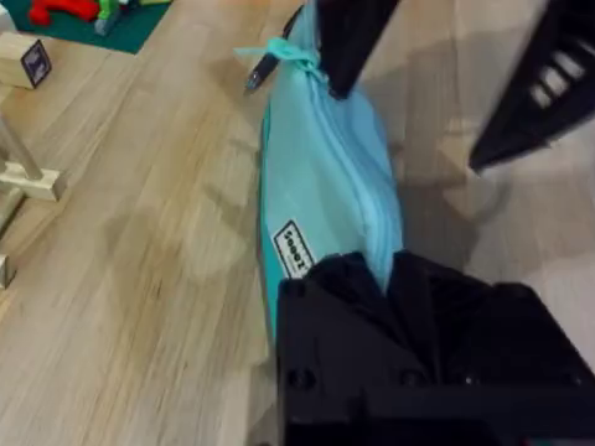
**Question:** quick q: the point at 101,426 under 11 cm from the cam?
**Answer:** No

